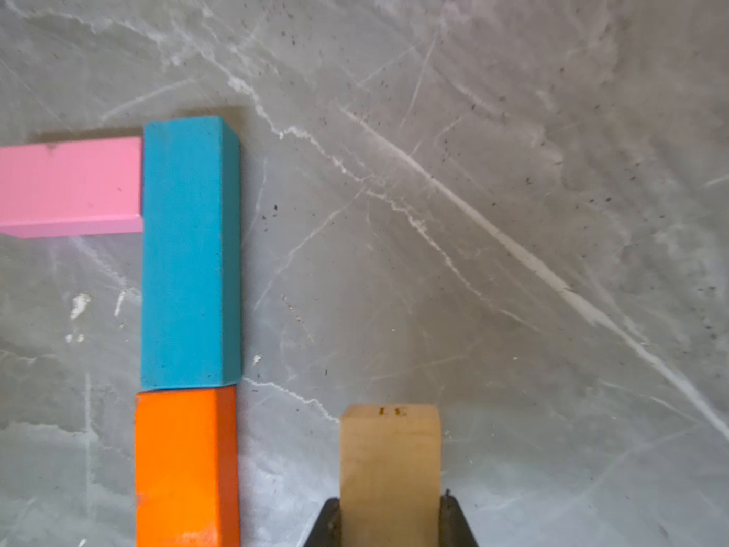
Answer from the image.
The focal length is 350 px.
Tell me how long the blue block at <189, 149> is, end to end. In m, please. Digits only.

0.090

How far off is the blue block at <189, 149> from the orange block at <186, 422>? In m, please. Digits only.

0.090

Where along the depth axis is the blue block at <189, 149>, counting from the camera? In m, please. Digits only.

0.127

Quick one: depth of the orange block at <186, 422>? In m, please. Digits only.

0.121

